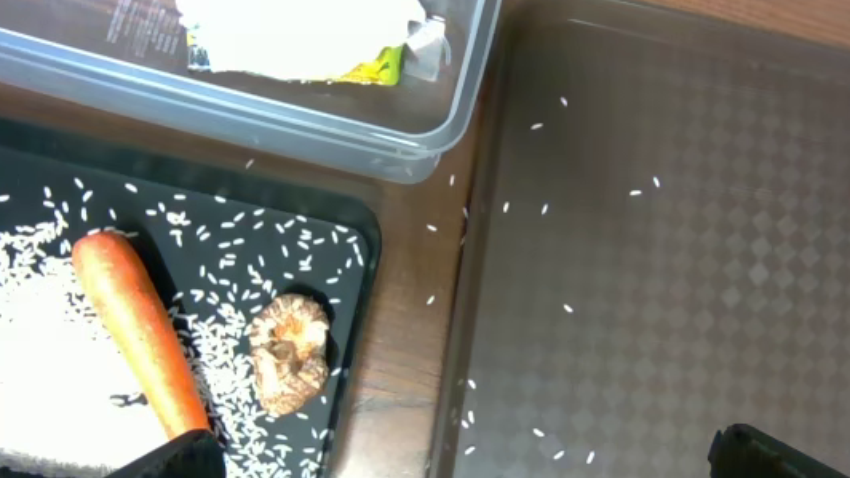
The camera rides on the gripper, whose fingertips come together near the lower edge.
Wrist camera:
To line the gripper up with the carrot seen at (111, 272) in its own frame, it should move 18 cm left and 5 cm down.
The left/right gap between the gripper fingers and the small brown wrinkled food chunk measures 10 cm left.
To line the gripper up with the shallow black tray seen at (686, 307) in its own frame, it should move 14 cm right and 9 cm down.
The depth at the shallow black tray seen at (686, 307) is 33 cm.
